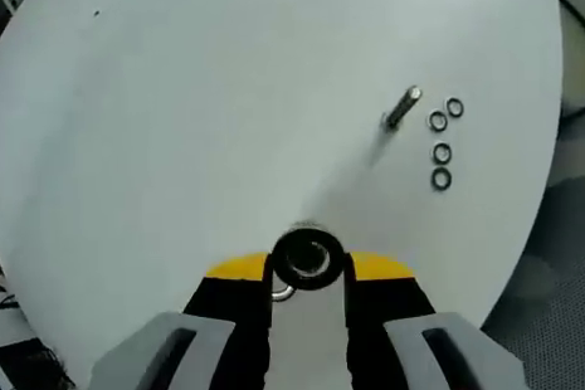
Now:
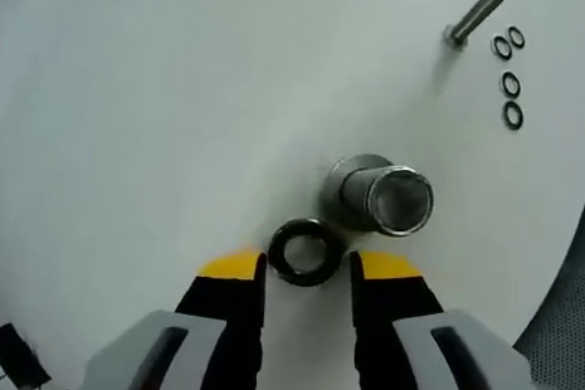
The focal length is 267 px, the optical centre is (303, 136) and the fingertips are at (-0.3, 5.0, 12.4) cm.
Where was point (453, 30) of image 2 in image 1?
[387, 118]
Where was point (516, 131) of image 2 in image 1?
[443, 192]
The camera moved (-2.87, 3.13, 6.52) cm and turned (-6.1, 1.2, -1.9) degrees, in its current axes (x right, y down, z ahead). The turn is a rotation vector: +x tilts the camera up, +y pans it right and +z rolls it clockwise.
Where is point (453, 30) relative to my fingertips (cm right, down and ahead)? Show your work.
Match in image 1: (387, 118)
Lens distortion: too large to triangulate
Depth ≈ 13.5 cm
Right of the camera ≈ 9.2 cm
Down from the camera ≈ -6.4 cm
Offset = (right, down, depth) - fingertips = (9.2, -6.4, 13.5) - (-0.3, 5.0, 12.4) = (9.5, -11.4, 1.1) cm
Between the fingers? no
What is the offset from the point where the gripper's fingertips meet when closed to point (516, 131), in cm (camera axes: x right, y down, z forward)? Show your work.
Match in image 1: (443, 192)
Lens distortion: too large to triangulate
Depth ≈ 13.2 cm
Right of the camera ≈ 13.8 cm
Down from the camera ≈ -0.3 cm
Offset = (right, down, depth) - fingertips = (13.8, -0.3, 13.2) - (-0.3, 5.0, 12.4) = (14.1, -5.3, 0.8) cm
Between the fingers? no
